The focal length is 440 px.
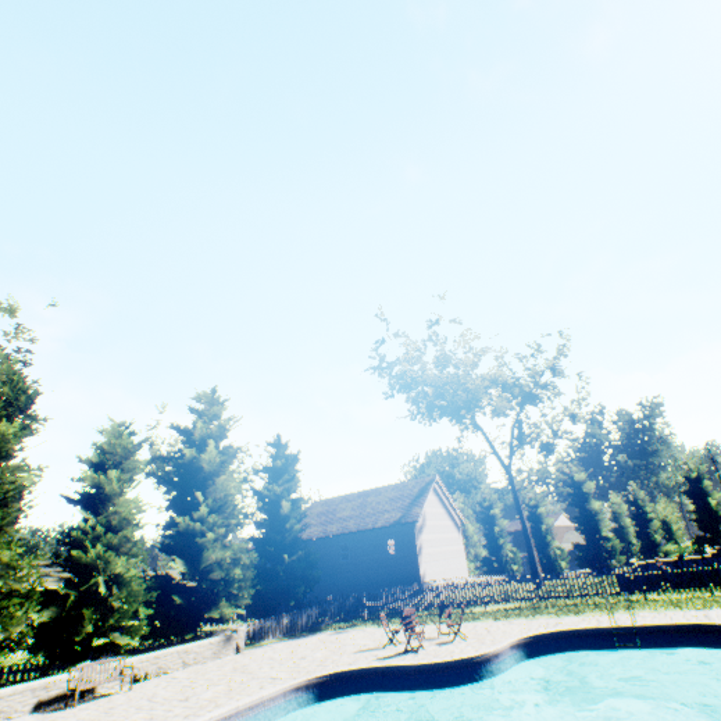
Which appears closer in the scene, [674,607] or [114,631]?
[674,607]

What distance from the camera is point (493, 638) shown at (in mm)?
15528

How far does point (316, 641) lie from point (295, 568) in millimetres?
7994

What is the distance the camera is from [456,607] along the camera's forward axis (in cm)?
2644

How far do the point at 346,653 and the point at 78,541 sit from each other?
11830mm

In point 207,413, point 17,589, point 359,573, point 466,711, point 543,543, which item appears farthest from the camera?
point 543,543

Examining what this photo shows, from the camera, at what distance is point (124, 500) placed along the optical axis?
813 inches

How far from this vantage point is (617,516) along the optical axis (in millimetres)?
62700

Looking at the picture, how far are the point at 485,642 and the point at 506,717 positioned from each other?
2215mm

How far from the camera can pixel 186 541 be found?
2378 centimetres

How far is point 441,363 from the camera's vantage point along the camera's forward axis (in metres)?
33.8

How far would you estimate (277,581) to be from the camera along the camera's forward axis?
92.8 feet

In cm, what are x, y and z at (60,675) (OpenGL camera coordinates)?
(-971, -1037, -1518)

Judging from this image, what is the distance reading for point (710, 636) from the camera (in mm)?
12967

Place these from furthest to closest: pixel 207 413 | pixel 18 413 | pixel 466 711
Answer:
1. pixel 207 413
2. pixel 18 413
3. pixel 466 711

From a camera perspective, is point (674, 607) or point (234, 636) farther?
point (234, 636)

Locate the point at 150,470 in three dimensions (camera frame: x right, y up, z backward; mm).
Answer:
(-22243, -12020, -49275)

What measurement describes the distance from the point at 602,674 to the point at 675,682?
214 cm

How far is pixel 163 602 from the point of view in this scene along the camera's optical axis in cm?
2263

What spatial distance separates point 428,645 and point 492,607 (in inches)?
400

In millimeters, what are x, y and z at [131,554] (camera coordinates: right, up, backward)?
(-10326, -8957, -20967)

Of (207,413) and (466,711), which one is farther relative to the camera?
(207,413)

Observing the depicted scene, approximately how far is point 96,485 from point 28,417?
3.96 meters
